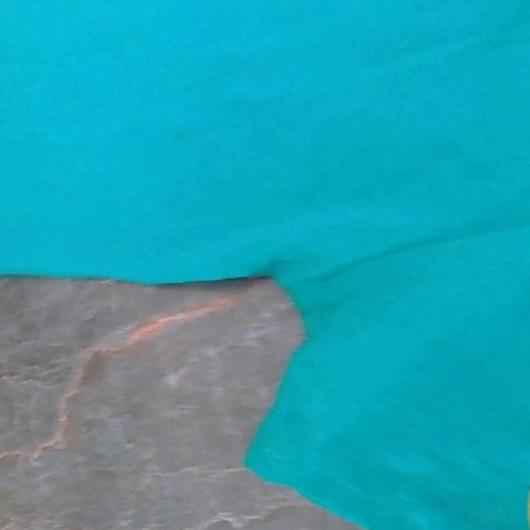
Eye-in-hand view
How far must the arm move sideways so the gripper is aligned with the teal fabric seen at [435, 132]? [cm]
Something like 6.8 centimeters to the right.

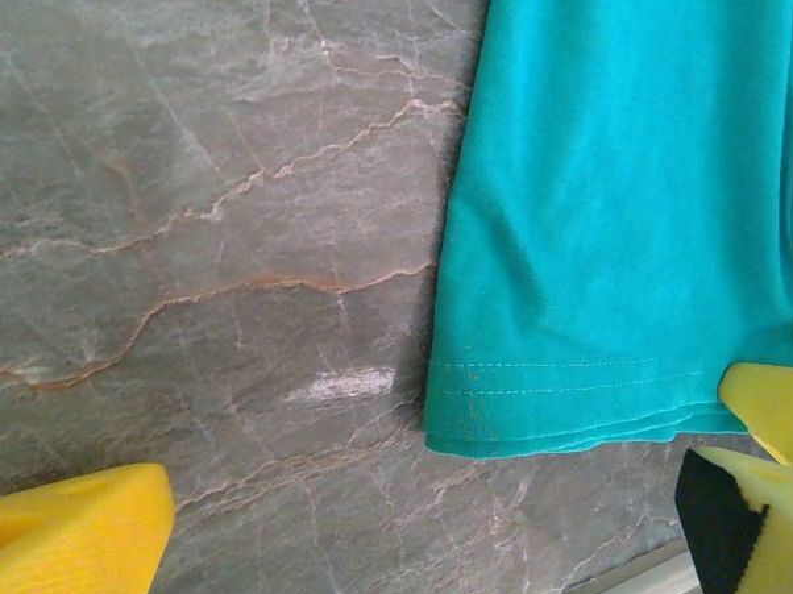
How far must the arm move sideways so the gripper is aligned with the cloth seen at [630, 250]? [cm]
Something like 6.3 centimeters to the right.

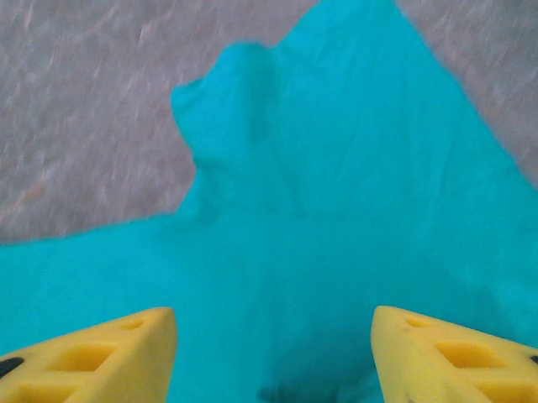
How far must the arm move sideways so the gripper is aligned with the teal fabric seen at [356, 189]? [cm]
Something like 4.6 centimeters to the right.

